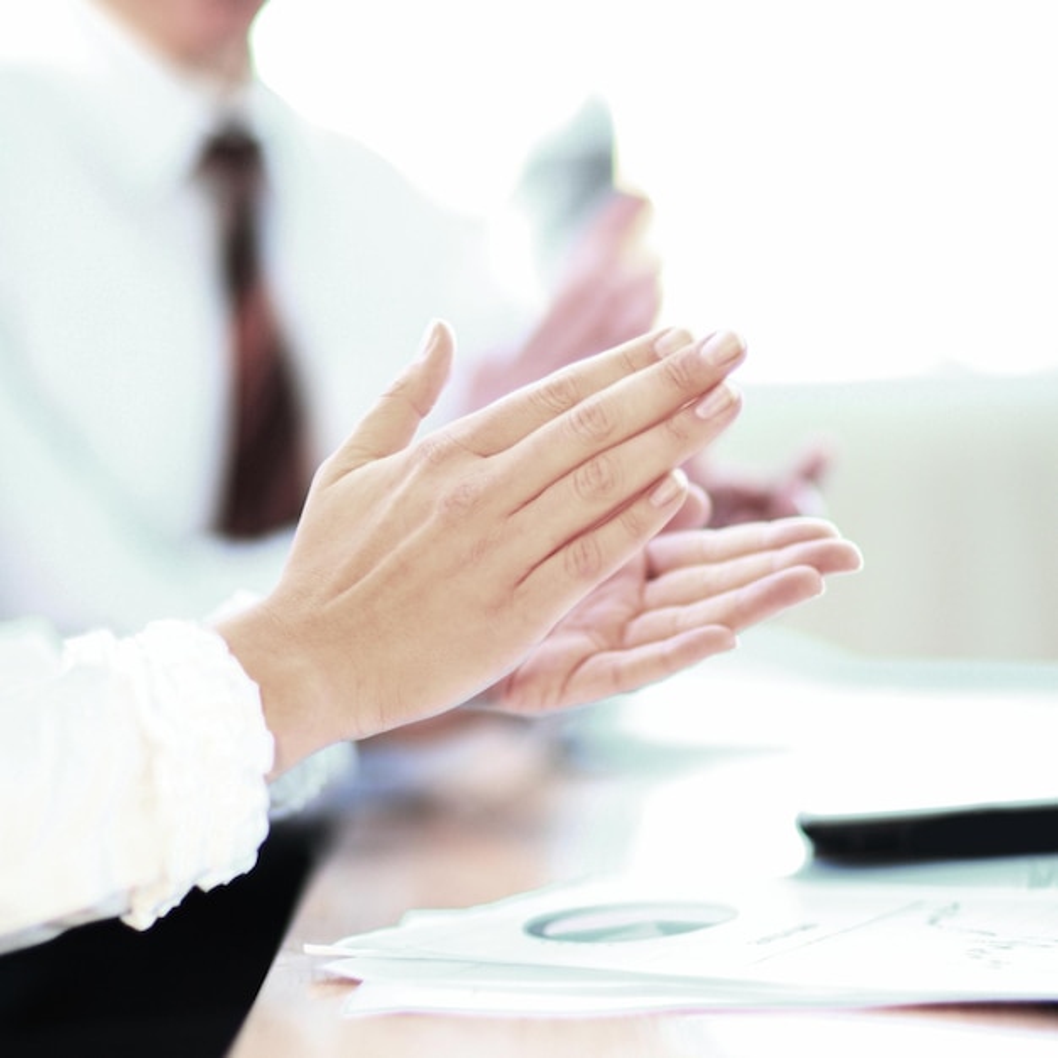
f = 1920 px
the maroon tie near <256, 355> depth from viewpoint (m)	1.15
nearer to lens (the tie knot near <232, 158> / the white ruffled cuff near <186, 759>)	white ruffled cuff
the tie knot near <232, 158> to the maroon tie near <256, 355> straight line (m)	0.15
